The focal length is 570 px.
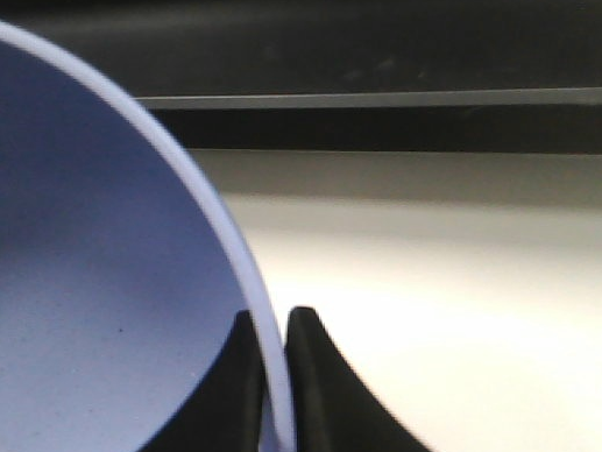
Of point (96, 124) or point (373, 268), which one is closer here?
point (96, 124)

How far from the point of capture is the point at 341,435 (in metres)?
0.073

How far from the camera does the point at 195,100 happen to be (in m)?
0.280

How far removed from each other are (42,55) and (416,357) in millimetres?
276

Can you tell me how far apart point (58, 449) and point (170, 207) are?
2.86 inches

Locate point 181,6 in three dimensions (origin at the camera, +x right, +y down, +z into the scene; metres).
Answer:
(-0.076, -0.140, 0.355)

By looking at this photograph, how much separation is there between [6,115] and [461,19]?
0.788 ft

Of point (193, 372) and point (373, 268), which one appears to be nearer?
point (193, 372)

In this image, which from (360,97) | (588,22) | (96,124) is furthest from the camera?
(588,22)

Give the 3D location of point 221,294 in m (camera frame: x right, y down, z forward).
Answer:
(-0.020, 0.017, 0.147)

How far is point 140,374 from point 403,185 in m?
0.216

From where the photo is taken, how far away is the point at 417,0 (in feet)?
1.026

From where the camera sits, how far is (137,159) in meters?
0.138

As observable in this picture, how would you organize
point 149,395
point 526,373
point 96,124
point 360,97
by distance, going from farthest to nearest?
1. point 526,373
2. point 360,97
3. point 149,395
4. point 96,124

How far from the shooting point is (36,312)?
0.160 meters

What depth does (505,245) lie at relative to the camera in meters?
0.323

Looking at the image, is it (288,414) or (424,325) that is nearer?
(288,414)

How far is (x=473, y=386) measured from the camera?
13.04 inches

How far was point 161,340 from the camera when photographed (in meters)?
0.155

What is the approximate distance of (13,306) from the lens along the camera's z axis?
16.0cm

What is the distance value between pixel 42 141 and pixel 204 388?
0.291 feet

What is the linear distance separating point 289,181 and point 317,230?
0.114 feet

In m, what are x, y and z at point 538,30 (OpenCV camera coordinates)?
(0.117, -0.096, 0.282)
